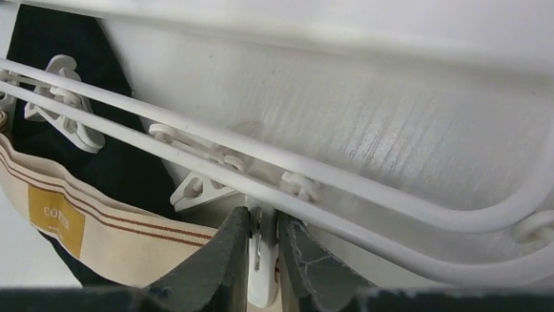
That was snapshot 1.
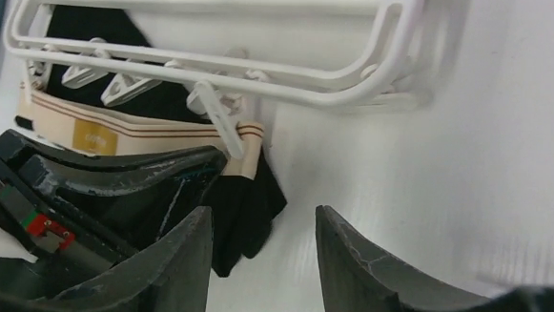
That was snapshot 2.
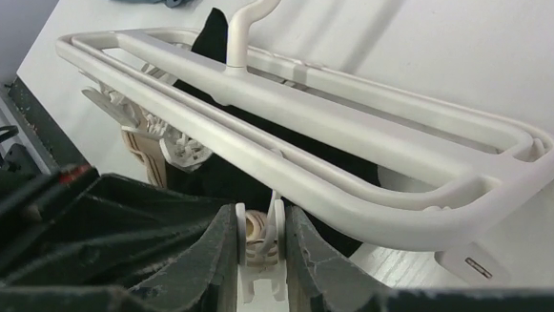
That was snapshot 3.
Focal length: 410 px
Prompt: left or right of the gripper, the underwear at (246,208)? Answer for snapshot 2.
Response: It's left for the underwear at (246,208).

